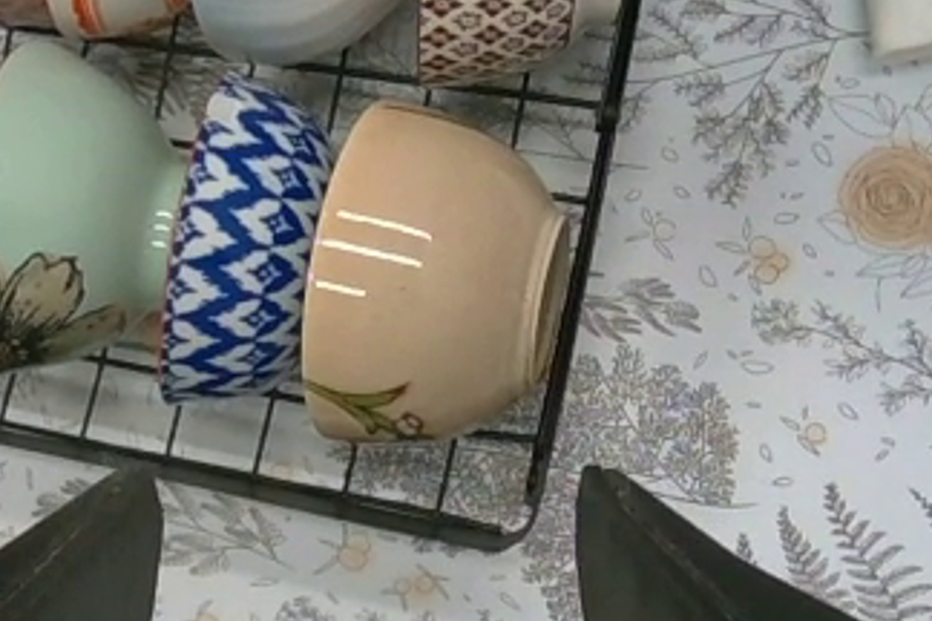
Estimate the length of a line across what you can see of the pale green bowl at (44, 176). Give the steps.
Actual span ~ 10.3 cm
Edge pixels: (39, 365), (92, 64)
Apparent span = sqrt((92 - 39)**2 + (365 - 64)**2) = 306 px
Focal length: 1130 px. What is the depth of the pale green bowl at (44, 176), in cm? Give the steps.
Depth = focal length * actual span / apparent span = 1130 * 10.3 / 306 = 38.0 cm
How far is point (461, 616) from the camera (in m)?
0.436
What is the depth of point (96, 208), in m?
0.362
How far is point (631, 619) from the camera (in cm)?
11.7
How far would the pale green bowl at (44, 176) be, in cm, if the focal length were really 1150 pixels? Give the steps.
Depth = focal length * actual span / apparent span = 1150 * 10.3 / 306 = 38.7 cm
